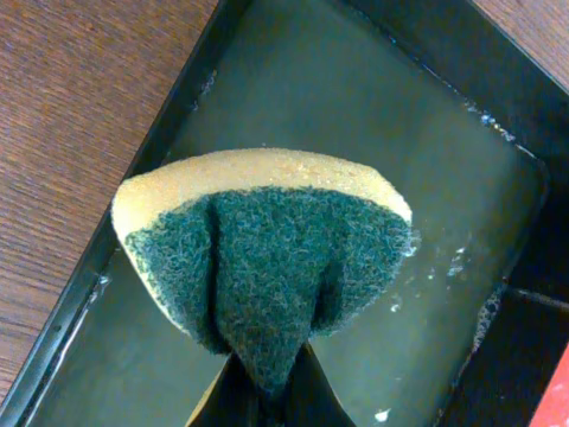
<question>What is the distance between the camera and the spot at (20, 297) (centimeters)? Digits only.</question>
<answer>13.6</answer>
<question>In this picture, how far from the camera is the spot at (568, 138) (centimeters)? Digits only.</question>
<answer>17.3</answer>
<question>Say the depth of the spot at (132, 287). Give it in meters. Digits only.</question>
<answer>0.143</answer>
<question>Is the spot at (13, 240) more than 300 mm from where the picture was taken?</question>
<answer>No.</answer>
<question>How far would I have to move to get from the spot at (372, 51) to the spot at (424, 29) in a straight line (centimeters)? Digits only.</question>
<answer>2.2</answer>
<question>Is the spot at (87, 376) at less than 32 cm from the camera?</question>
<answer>Yes.</answer>
